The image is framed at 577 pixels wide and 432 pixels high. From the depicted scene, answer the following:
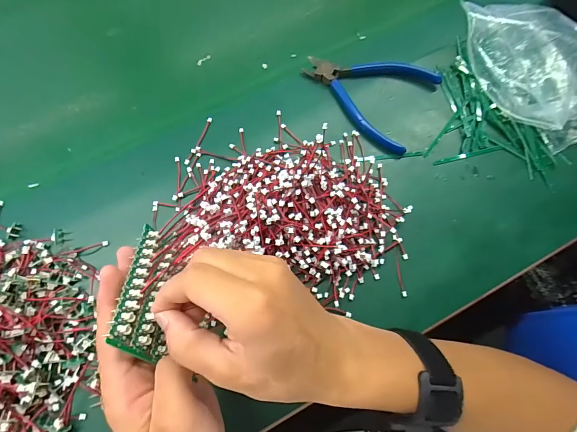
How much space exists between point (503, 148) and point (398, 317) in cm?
21.6

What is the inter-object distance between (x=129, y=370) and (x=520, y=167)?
0.402 metres

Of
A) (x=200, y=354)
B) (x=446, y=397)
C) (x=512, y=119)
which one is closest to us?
(x=200, y=354)

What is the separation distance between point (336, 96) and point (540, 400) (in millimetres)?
318

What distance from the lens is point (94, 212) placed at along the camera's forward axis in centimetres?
34.4

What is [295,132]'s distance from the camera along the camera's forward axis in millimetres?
364

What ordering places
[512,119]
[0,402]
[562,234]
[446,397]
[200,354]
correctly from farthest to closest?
[512,119]
[562,234]
[0,402]
[446,397]
[200,354]

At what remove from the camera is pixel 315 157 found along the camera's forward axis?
1.130 ft

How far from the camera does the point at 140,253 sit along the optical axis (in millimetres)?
227

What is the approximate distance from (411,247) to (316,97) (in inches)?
7.41

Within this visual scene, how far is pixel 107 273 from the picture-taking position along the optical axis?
0.699 ft

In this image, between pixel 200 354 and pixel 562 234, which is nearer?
pixel 200 354

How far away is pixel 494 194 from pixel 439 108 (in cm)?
10.9

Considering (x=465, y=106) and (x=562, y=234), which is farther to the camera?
(x=465, y=106)

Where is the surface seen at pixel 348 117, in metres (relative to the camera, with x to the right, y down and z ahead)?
(0.064, -0.106, 0.369)

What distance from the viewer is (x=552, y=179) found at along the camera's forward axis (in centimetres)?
35.6

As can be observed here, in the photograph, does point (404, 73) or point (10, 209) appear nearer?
point (10, 209)

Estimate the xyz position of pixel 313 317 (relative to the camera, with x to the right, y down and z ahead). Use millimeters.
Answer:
(14, 58, 194)

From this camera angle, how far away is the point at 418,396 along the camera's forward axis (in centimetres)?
20.9

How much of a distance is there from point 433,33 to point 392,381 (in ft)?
1.306

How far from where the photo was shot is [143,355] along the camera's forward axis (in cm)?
20.9

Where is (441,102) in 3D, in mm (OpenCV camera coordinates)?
(170, -126, 380)

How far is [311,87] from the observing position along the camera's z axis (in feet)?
1.245
